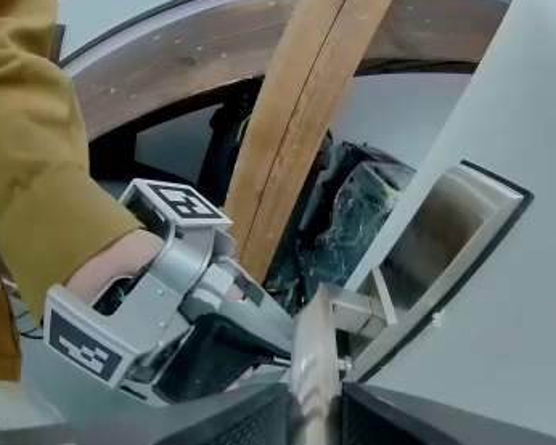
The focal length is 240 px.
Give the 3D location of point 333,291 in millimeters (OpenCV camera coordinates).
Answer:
(37, 46, 154)

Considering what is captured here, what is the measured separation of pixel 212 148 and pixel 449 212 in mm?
1208

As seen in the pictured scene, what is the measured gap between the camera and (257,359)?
171mm

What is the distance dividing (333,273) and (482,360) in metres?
1.000

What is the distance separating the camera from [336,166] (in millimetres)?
1512

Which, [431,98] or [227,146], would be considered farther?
[431,98]

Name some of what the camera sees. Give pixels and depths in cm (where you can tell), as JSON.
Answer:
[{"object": "lever handle", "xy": [318, 405]}, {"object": "metal lock plate", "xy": [449, 236], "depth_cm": 12.3}]

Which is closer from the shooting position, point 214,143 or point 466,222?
point 466,222

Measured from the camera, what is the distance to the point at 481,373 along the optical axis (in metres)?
0.069

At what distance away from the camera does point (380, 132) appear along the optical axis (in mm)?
1700

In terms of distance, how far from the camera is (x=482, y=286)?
3.57 inches

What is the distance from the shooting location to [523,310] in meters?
0.064

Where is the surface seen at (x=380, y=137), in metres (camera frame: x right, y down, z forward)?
(0.740, -0.662, 1.713)

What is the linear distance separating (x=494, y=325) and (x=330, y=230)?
1.049 metres

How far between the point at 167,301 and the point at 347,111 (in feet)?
6.040

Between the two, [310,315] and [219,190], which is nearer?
[310,315]

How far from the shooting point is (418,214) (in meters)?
0.165

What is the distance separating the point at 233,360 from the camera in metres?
0.167
